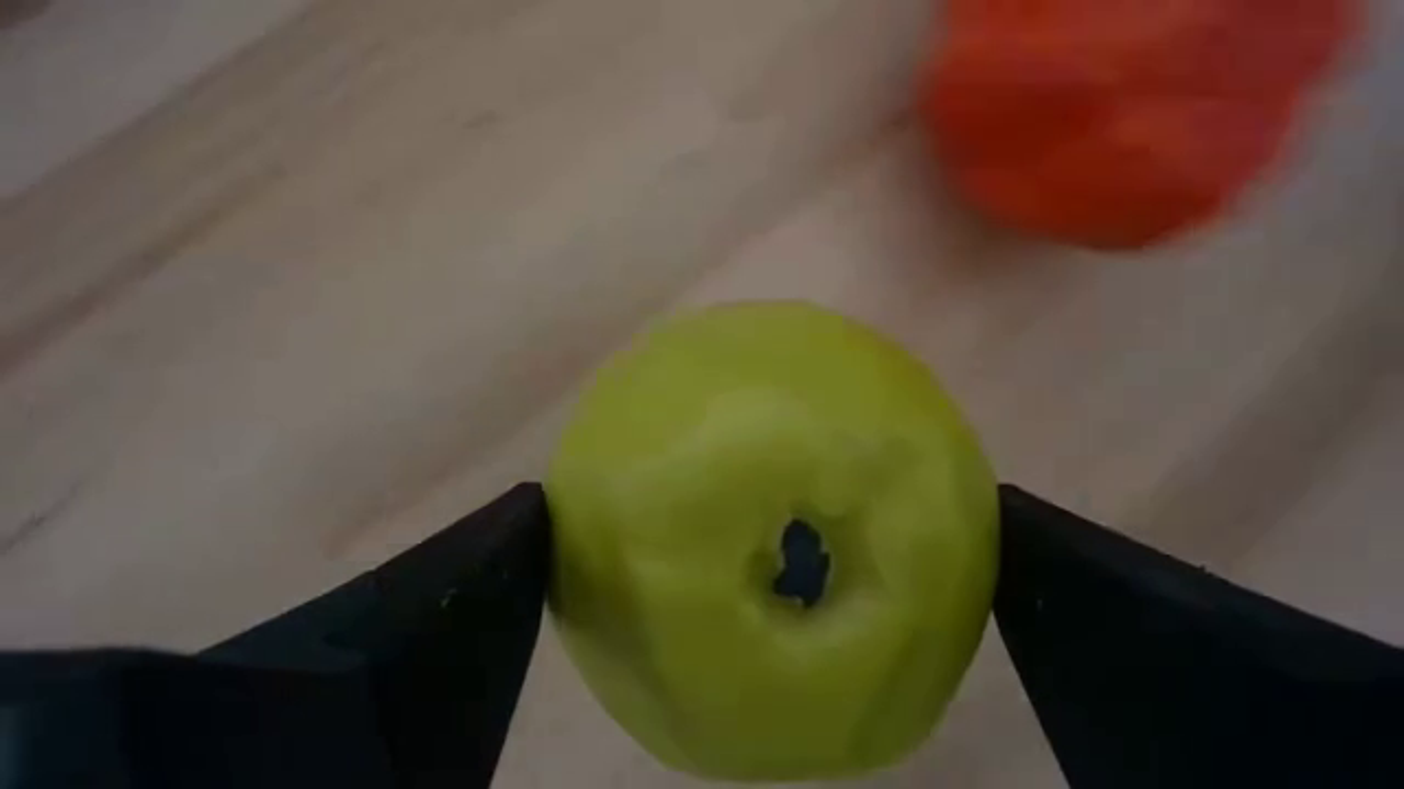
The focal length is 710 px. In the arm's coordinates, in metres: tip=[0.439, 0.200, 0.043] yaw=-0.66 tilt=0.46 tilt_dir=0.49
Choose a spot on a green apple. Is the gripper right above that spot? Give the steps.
Green apple: at (766, 538)
Spot straight below the gripper: (772, 524)
Gap right in the picture: about -0.007 m
Gap up in the picture: about 0.001 m
Picture right, in the arm's axes = (cos(yaw), sin(yaw)) = (cos(-0.66), sin(-0.66)) = (0.790, -0.613)
Picture up, in the arm's axes = (-sin(yaw), cos(yaw)) = (0.613, 0.790)
Move = gap right * picture right + gap up * picture up = -0.007 * (0.790, -0.613) + 0.001 * (0.613, 0.790) = (-0.005, 0.005) m
New position = tip + move = (0.439, 0.200) + (-0.005, 0.005) = (0.434, 0.205) m
Length of the move = sqrt((-0.005)^2 + 0.005^2) = 0.007 m
Lined up (within 0.02 m)? 0.007 < 0.02, so yes
